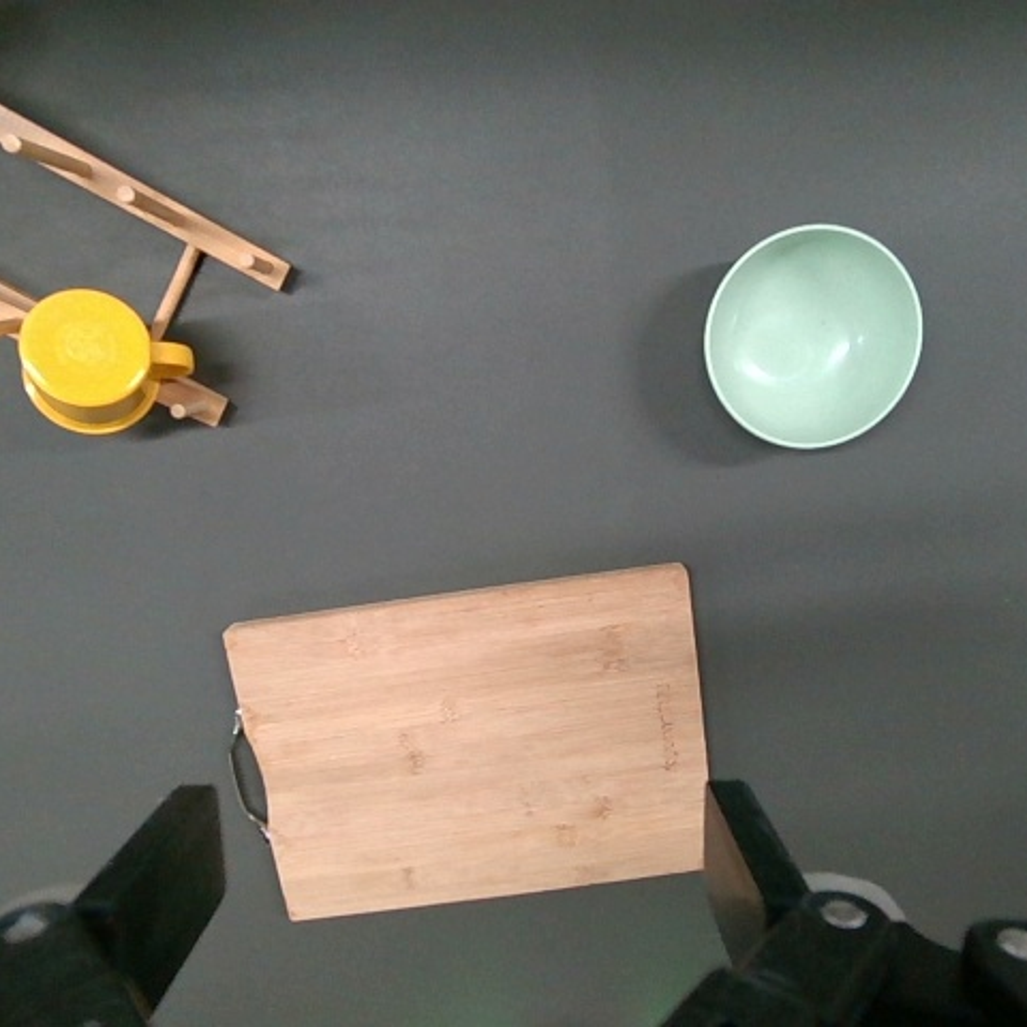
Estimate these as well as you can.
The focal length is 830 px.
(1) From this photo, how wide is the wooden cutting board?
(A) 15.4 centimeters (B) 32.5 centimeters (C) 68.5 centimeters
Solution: B
